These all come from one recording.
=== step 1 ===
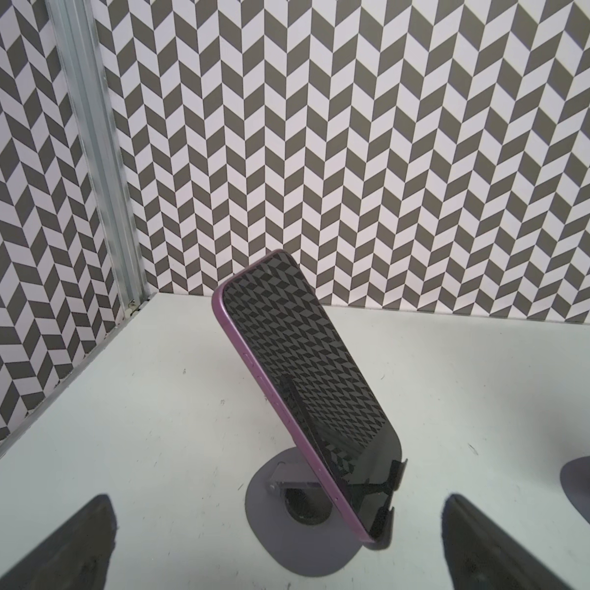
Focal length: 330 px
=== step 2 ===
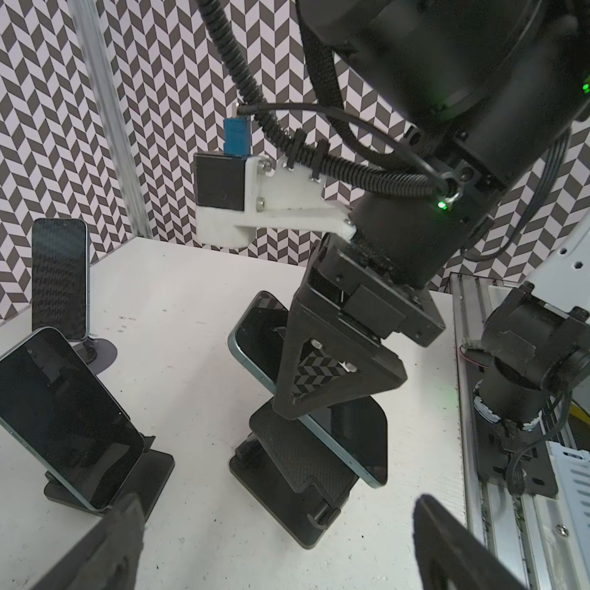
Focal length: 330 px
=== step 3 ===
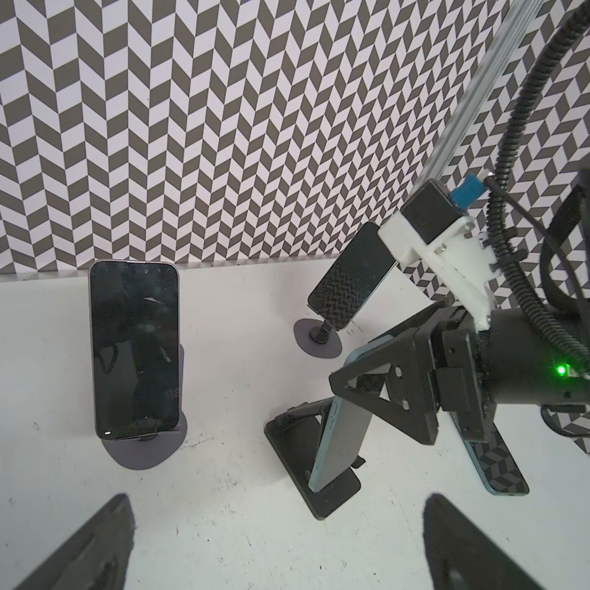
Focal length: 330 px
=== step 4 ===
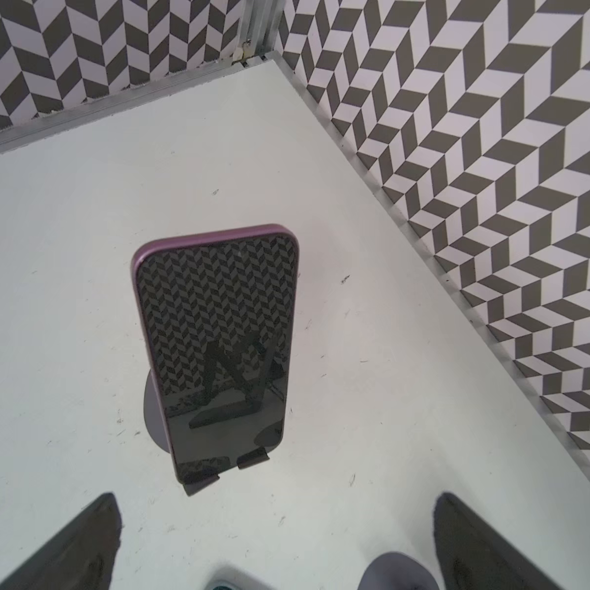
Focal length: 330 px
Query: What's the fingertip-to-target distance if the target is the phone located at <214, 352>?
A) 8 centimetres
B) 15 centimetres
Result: A
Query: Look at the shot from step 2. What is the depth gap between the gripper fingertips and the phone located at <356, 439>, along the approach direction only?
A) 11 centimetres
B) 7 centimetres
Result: A
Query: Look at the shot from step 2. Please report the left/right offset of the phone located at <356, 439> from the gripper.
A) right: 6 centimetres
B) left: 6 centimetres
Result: A
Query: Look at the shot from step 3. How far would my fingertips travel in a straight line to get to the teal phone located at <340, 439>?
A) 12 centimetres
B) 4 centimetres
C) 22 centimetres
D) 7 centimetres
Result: C
